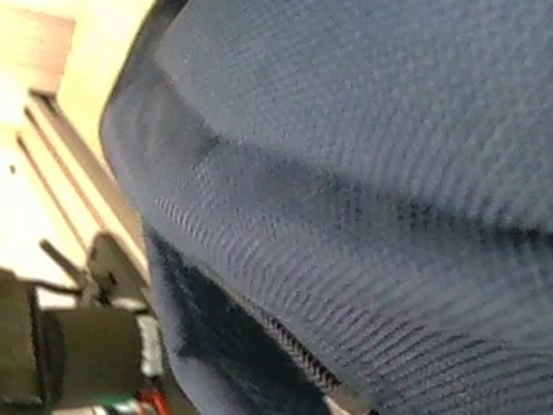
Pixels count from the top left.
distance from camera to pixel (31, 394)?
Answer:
The camera is 34.9 cm from pixel (31, 394).
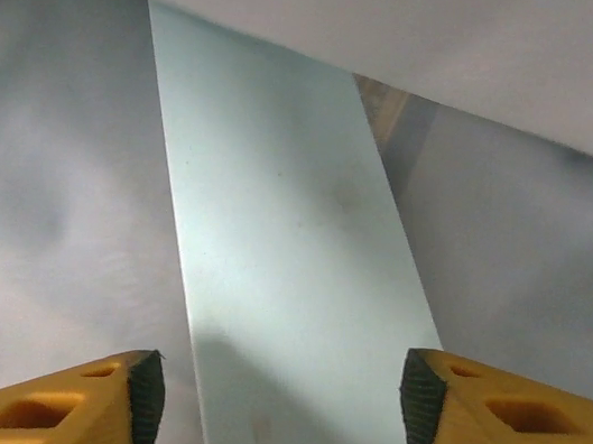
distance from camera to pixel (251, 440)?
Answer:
The camera is 10.7 cm from pixel (251, 440).
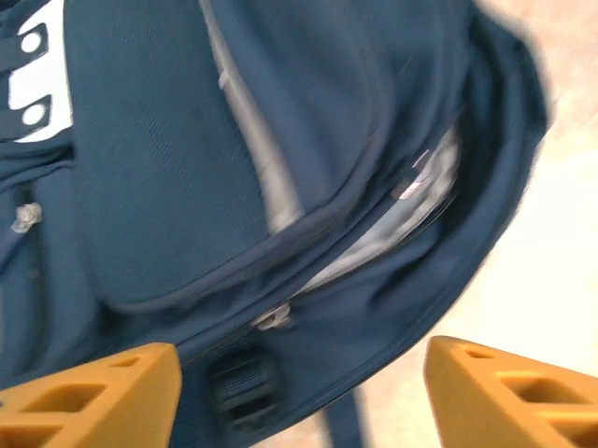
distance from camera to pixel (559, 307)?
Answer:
The camera is 22.2 cm from pixel (559, 307).
